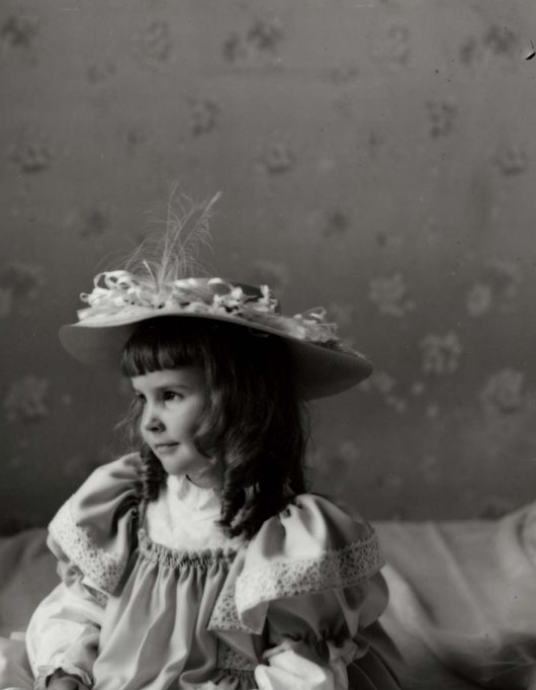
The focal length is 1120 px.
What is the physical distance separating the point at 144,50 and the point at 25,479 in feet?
2.21

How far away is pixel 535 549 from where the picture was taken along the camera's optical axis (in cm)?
186

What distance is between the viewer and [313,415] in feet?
5.96

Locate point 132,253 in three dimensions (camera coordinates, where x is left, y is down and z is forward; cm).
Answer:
(19, -13, 161)

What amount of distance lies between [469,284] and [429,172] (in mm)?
200

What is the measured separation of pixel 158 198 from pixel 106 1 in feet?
0.91

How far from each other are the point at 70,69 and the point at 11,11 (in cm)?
13

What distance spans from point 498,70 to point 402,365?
0.53m

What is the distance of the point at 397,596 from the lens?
188 centimetres

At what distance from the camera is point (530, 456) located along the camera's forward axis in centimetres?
188

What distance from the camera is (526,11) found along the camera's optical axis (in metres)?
1.54

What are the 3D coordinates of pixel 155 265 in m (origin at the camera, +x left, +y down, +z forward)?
(0.15, -0.11, 1.53)

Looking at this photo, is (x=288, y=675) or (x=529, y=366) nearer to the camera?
(x=288, y=675)

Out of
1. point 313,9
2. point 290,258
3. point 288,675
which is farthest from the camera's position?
point 290,258

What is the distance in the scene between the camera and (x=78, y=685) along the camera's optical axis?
1387 mm

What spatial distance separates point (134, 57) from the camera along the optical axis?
5.43 ft

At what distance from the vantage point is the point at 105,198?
171 centimetres

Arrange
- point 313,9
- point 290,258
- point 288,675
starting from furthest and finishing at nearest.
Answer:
point 290,258 → point 313,9 → point 288,675

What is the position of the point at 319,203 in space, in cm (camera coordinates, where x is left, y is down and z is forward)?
(-9, -24, 197)

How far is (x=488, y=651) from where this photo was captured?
66.6 inches

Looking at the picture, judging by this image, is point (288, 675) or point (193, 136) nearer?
point (288, 675)

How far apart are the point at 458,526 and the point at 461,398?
12.7 inches
